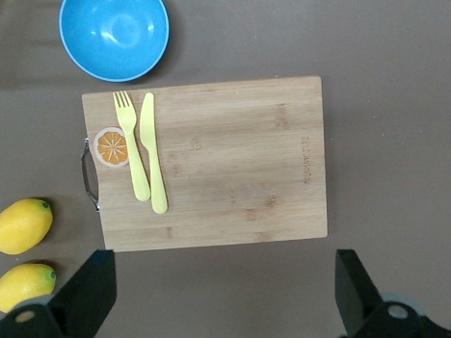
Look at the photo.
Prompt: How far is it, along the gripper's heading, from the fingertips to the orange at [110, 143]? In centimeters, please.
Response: It's 35.6 centimeters.

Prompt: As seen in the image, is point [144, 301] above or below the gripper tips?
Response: In the image, point [144, 301] is below the gripper tips.

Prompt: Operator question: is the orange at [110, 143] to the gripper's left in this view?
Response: yes

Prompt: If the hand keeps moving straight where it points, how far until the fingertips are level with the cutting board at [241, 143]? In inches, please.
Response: The cutting board at [241, 143]: 14.2 inches.

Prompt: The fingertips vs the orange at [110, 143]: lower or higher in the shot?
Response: The fingertips are lower in the shot.

